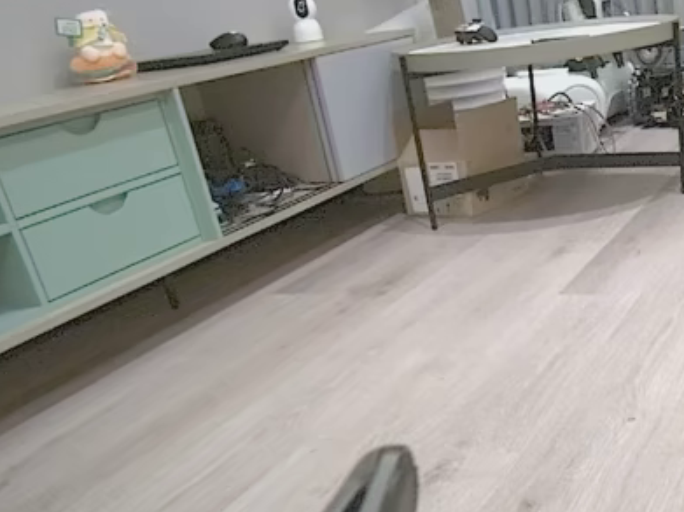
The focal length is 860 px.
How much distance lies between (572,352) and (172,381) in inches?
30.75

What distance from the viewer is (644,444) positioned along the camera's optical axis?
1.14 metres

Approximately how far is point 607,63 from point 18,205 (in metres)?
2.52

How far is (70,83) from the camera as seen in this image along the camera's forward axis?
225.2 cm

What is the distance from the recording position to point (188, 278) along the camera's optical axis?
2523mm

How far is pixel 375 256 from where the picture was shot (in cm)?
235.9

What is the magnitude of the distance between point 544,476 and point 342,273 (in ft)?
3.98

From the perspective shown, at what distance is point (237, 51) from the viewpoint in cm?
246.0

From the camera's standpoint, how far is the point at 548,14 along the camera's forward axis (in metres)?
3.80

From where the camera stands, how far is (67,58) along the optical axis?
225.4 centimetres

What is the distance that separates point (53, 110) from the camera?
1775mm

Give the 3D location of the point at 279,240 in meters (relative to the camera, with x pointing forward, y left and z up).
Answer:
(2.753, 0.172, 0.039)

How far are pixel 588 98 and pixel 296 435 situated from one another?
2261mm

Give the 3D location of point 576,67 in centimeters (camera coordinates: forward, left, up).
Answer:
(346.5, -92.7, 76.2)

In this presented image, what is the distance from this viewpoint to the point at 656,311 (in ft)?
5.17

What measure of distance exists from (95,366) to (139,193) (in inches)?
14.97

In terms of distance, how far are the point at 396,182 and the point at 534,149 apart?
1.545 ft

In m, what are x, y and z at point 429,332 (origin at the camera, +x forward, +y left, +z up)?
(1.756, -0.172, -0.155)
